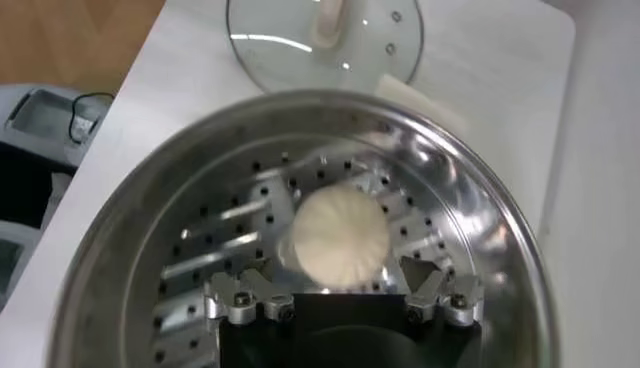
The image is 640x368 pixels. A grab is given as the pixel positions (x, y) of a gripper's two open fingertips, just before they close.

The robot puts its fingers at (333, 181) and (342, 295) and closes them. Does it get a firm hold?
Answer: Yes

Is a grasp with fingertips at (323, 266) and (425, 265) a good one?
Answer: No

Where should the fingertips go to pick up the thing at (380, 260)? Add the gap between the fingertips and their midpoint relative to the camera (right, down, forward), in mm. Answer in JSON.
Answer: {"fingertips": [[334, 180], [343, 296]], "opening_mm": 90, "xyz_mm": [12, 41, 258]}

